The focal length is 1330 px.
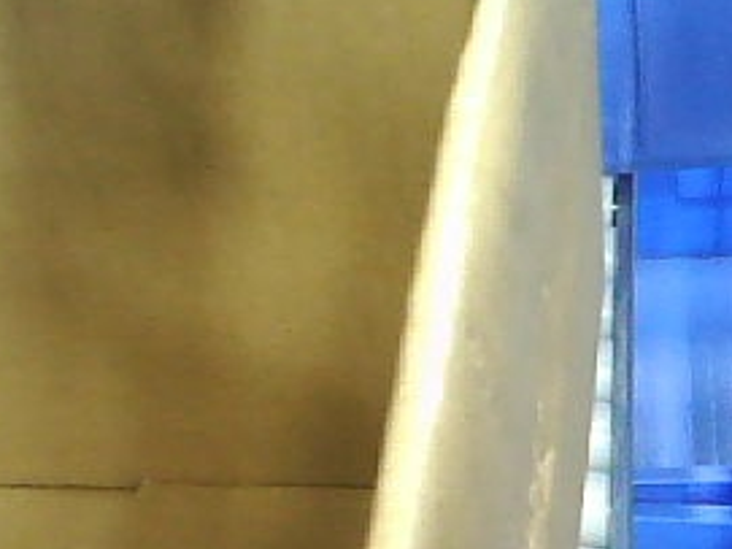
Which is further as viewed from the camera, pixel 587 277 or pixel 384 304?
pixel 384 304

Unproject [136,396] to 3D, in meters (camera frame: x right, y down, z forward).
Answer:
(-0.060, 0.032, 0.348)

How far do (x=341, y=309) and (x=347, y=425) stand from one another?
0.05 meters

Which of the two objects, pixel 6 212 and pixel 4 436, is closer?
pixel 6 212

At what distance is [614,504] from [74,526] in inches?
12.11

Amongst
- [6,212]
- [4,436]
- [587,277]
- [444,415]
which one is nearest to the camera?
[444,415]

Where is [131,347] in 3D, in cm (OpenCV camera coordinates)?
(-5.9, 1.8, 33.5)

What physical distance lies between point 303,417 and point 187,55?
120 mm

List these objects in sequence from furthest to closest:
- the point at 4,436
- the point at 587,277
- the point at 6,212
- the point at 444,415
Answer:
the point at 4,436
the point at 6,212
the point at 587,277
the point at 444,415

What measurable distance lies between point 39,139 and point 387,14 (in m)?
0.08

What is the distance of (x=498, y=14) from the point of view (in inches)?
5.66

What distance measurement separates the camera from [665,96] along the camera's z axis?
1.921ft

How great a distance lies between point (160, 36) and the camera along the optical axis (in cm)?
26.3

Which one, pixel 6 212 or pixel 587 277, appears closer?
pixel 587 277

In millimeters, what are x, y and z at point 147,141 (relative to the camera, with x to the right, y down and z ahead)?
(-46, -28, 284)

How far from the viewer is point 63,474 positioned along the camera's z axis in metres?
0.38

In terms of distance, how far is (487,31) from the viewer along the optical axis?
0.14 m

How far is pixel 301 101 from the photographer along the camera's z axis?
0.894ft

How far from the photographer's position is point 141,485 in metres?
0.38

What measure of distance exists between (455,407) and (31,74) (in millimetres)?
181

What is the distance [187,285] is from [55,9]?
0.258 feet

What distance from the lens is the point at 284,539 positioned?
0.37 meters

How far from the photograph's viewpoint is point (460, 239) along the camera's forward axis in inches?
5.00
